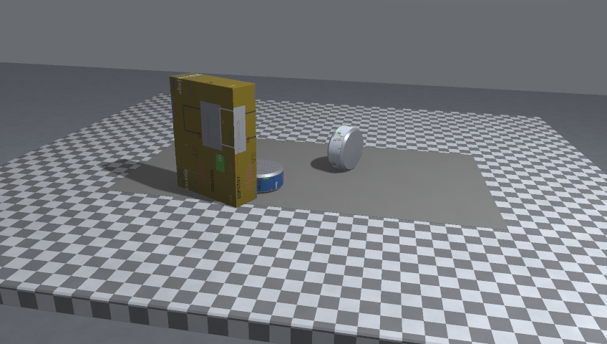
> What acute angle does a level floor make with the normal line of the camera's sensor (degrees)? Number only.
21
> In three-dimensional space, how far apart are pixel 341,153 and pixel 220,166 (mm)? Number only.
244
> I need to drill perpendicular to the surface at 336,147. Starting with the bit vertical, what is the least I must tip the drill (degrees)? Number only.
73
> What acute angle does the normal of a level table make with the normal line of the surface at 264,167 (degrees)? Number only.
0
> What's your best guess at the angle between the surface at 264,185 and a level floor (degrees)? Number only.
90
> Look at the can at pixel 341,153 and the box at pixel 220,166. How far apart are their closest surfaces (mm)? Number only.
178
